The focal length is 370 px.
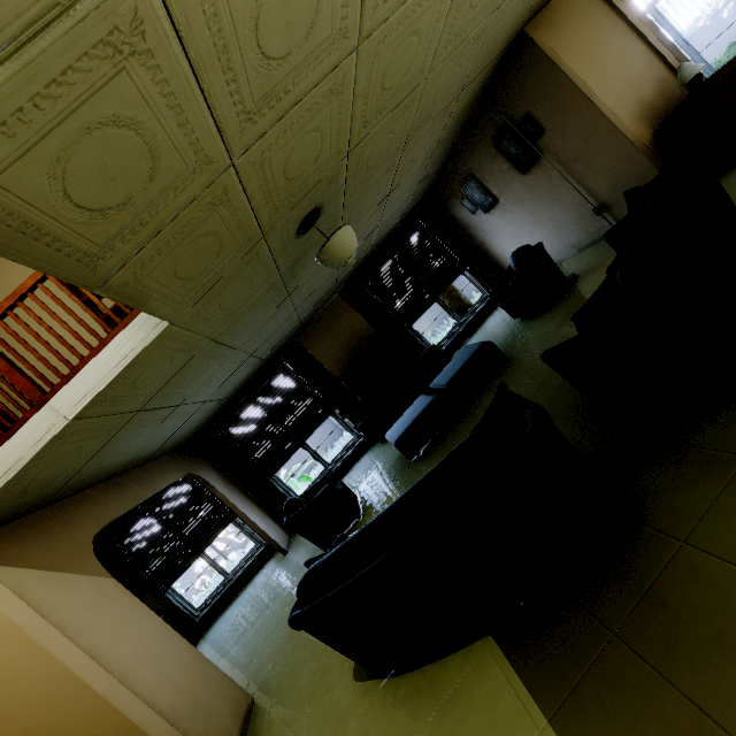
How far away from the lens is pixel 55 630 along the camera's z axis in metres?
2.75

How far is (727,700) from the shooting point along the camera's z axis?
117 centimetres

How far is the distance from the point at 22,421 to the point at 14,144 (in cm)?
266

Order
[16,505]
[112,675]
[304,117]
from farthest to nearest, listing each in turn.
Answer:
[16,505] > [112,675] > [304,117]

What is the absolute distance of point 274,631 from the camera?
4531 millimetres

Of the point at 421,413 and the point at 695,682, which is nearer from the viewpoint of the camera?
the point at 695,682

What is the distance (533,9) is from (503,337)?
4.08 metres

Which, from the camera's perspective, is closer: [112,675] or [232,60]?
[232,60]

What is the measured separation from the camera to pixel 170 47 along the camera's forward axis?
4.19 feet

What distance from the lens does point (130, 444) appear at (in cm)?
431

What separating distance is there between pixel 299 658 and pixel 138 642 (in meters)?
1.44

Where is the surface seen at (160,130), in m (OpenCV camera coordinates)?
(-0.84, -0.96, 1.49)

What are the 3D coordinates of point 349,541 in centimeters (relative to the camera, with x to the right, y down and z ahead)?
(-11, 101, 215)

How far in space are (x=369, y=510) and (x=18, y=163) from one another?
4822mm

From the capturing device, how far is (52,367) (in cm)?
295

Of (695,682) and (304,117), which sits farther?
(304,117)

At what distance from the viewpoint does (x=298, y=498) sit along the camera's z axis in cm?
533

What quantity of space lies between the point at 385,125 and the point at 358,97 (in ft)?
2.76

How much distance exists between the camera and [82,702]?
2617 millimetres

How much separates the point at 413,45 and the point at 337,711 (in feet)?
15.4

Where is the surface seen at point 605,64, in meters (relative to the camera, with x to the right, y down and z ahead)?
(2.84, -3.63, 4.41)

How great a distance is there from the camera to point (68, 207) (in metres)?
1.42

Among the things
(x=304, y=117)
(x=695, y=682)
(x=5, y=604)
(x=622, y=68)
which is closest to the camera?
(x=695, y=682)
